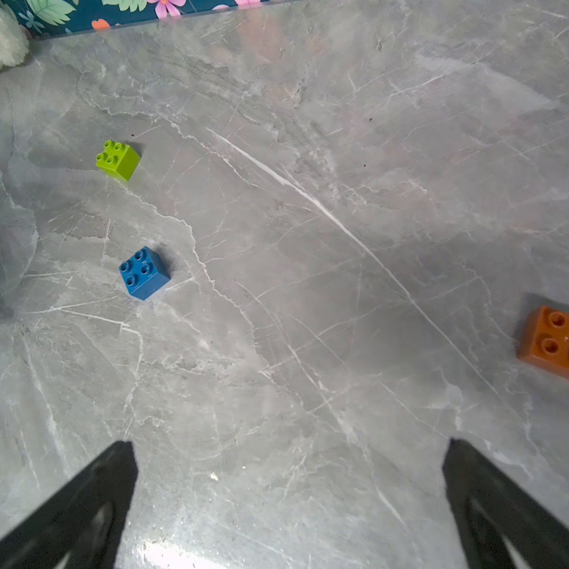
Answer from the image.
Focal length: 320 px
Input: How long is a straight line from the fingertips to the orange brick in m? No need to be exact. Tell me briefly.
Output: Approximately 0.19 meters.
